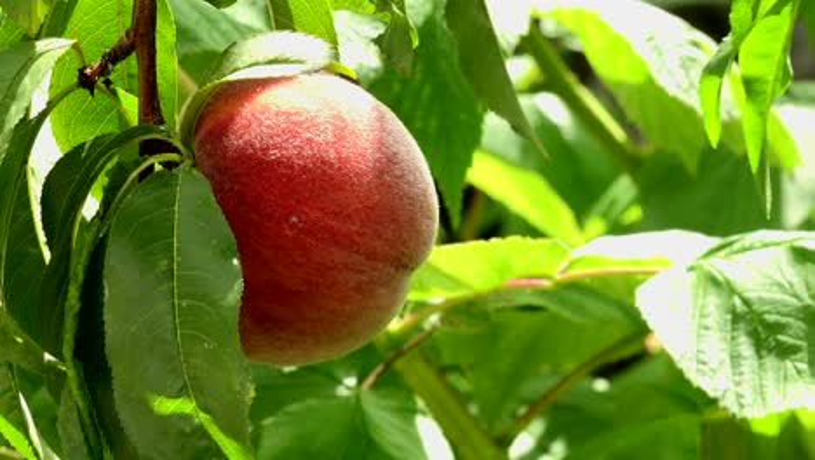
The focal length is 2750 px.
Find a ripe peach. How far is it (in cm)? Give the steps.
Position in the image: (316, 209)
Opposite edges: (288, 77), (343, 352)
Apparent span = sqrt((343 - 288)^2 + (352 - 77)^2) = 280 px
True span: about 6.7 cm
Depth = focal length * true span / apparent span = 2750 * 6.7 / 280 = 65.8 cm
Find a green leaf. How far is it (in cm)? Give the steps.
Position in the image: (72, 220)
Opposite edges: (42, 344), (101, 136)
Apparent span = sqrt((101 - 42)^2 + (344 - 136)^2) = 216 px
True span: about 5.2 cm
Depth = focal length * true span / apparent span = 2750 * 5.2 / 216 = 66.2 cm
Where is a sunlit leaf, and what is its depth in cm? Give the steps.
Position in the image: (484, 265)
Opposite edges: (411, 281), (566, 250)
Apparent span = sqrt((566 - 411)^2 + (281 - 250)^2) = 158 px
True span: about 5.2 cm
Depth = focal length * true span / apparent span = 2750 * 5.2 / 158 = 90.5 cm
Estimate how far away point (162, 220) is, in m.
0.637
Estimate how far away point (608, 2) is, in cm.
97.3
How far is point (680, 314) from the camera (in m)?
0.843
